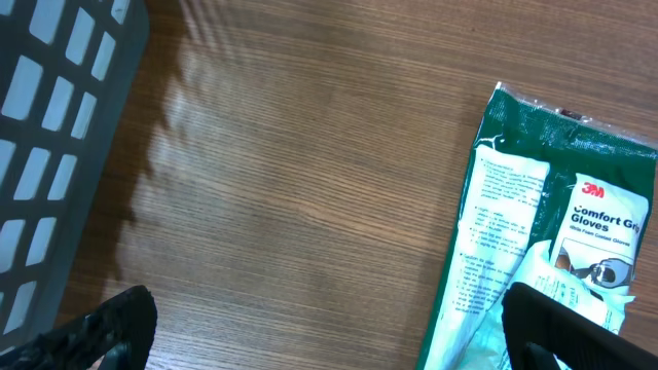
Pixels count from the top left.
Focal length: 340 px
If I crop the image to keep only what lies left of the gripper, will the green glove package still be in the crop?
no
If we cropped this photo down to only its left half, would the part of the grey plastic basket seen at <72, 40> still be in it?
yes
